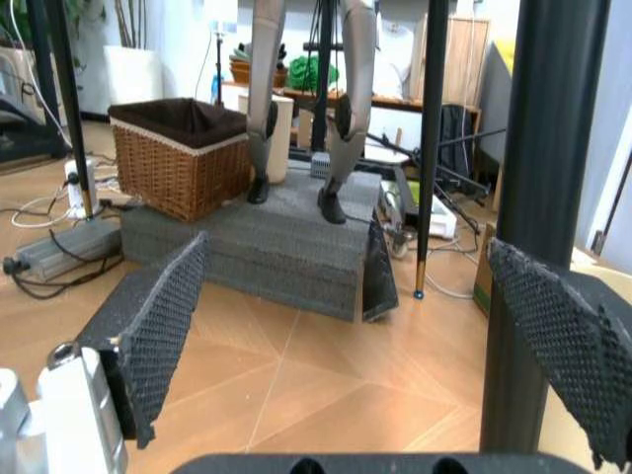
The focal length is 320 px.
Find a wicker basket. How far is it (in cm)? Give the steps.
Location: (185, 182)
Edge pixels: (118, 159), (248, 183)
Size in the image = sqrt((248 - 118)^2 + (183 - 159)^2) = 132 px
True size: about 43.3 cm
Distance from the camera = focal length * true size / size in the image = 320 * 43.3 / 132 = 105.0 cm
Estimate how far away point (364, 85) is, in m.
0.88
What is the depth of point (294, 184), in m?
1.41
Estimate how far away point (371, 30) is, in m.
0.87
